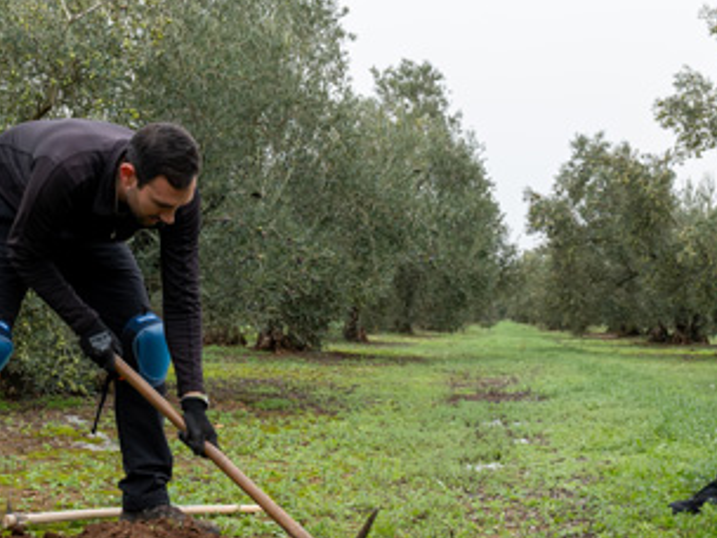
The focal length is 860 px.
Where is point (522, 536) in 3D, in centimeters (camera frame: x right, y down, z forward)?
(94, 155, 497)

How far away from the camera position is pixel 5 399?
11.3 meters

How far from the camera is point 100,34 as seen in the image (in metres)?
10.6

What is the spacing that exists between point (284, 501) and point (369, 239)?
11.3 metres

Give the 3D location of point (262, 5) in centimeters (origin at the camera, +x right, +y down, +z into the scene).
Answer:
(-167, -453, 1493)

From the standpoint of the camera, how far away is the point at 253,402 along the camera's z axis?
41.7 feet

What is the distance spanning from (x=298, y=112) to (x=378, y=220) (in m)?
3.03

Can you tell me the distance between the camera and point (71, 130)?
13.8 feet

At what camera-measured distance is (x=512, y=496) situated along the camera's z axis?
6.13 m

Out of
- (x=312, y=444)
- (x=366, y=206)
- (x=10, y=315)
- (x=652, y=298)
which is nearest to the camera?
(x=10, y=315)

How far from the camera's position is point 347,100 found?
16230mm

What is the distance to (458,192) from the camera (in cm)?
3187

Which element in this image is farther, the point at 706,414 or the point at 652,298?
the point at 652,298

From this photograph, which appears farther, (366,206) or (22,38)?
(366,206)

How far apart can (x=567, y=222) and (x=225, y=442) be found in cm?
3330

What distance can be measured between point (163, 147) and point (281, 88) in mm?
10398

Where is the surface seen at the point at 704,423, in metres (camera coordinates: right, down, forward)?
(3.66, 1.65, 9.31)

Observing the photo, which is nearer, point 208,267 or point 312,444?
point 312,444

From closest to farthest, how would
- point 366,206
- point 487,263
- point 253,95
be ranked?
point 253,95, point 366,206, point 487,263

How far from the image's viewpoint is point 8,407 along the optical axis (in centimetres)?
1067

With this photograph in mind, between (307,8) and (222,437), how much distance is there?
10912 millimetres

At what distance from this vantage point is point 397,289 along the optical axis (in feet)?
103

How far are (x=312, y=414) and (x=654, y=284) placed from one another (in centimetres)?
2792
